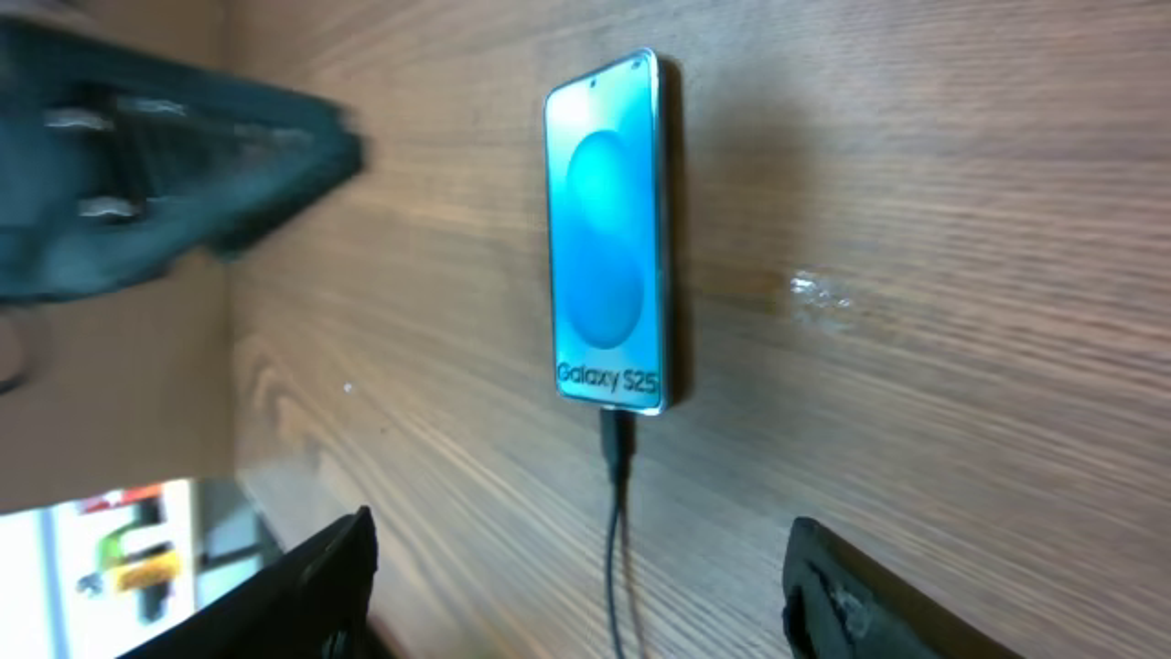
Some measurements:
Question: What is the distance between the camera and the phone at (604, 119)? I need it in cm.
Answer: 24.9 cm.

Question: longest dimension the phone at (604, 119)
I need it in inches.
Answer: 5.6 in.

